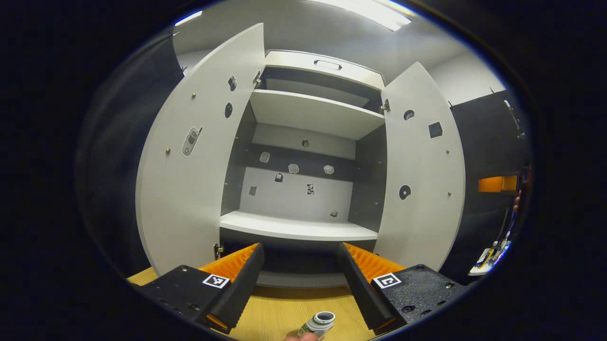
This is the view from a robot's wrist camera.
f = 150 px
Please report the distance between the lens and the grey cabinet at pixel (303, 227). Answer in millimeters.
roughly 461mm
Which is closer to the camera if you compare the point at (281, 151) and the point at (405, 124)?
the point at (405, 124)
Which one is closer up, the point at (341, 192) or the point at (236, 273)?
the point at (236, 273)
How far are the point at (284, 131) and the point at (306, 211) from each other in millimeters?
roughly 427mm
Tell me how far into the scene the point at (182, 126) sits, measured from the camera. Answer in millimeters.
roughly 153mm
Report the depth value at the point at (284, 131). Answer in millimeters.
roughly 679mm
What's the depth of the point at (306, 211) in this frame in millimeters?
roughly 661mm
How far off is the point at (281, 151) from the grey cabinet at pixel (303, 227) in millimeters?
roughly 387mm
